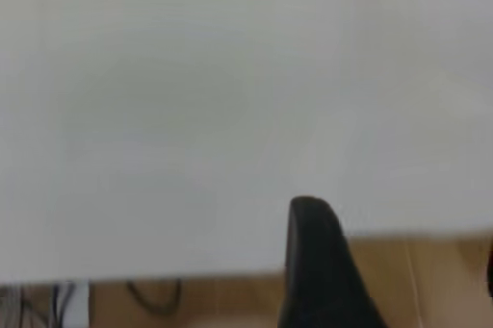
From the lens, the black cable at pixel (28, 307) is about 128.4 centimetres away.
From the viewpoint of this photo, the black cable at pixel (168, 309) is 134.6 centimetres away.
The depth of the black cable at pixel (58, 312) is 128.7 centimetres.
